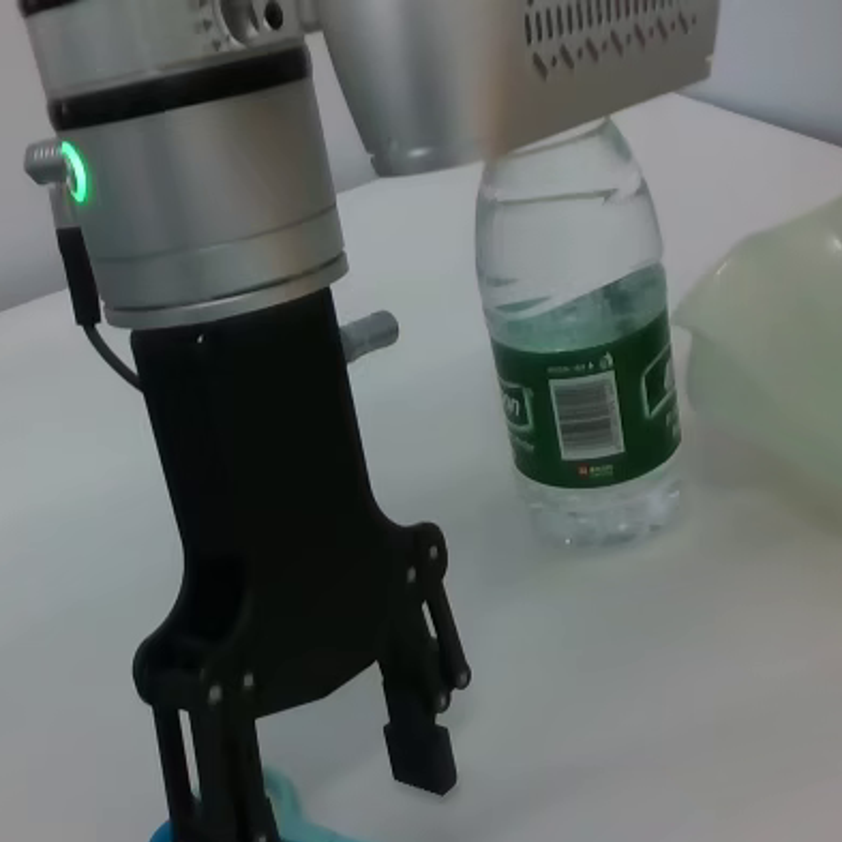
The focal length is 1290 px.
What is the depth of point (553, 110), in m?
0.289
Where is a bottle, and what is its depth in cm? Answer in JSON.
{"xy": [570, 247], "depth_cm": 40.4}
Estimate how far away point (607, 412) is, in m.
0.426
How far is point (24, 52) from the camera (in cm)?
79.5
